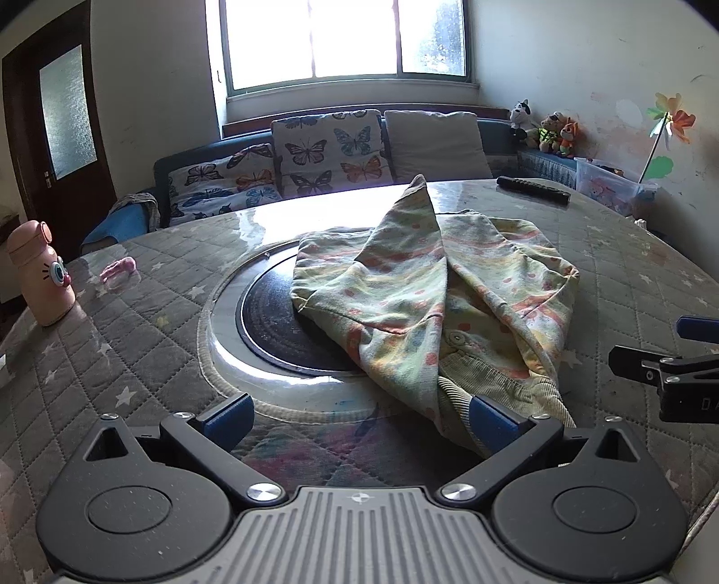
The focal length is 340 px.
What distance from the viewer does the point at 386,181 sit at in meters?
1.733

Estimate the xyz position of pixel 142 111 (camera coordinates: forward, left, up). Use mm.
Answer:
(1382, 1316, 1209)

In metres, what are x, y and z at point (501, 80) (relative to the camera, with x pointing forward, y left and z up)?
(1.981, -1.089, 1.846)

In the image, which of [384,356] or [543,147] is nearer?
[384,356]

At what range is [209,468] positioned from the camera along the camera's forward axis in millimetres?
66

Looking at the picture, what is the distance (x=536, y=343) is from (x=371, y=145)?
5.678ft

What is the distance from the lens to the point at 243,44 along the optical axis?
182.8 cm

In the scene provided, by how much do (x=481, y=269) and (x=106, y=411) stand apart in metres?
0.397

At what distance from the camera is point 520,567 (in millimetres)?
37

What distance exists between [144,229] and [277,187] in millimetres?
741

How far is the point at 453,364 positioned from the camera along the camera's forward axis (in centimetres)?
23.3

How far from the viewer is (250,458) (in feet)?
0.627

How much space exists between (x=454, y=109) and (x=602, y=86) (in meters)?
1.164

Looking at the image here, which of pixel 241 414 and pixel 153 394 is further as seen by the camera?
pixel 153 394

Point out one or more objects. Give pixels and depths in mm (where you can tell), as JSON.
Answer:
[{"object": "dark round inset", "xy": [274, 324], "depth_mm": 310}, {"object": "garment", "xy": [431, 306], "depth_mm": 247}, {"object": "pink cartoon-faced bottle", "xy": [43, 274]}]

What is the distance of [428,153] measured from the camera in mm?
1733

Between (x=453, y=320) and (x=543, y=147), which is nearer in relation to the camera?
(x=453, y=320)

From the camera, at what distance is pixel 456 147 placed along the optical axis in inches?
68.37
